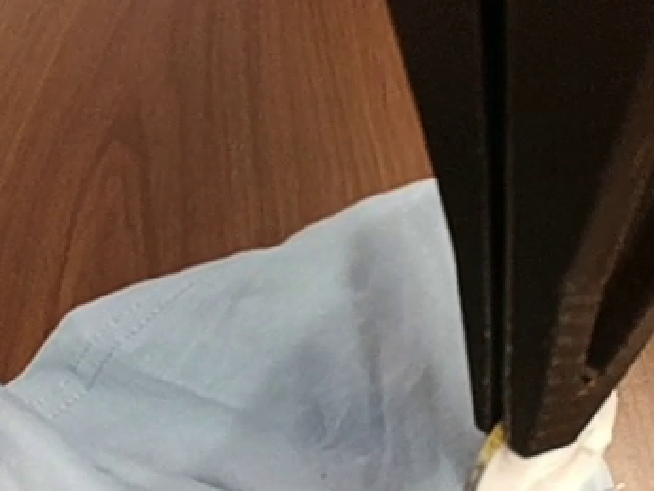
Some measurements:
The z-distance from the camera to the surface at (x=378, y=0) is 31.8 cm.
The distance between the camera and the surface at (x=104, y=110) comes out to 25.7 cm.
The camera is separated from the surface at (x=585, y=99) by 6.0 cm.
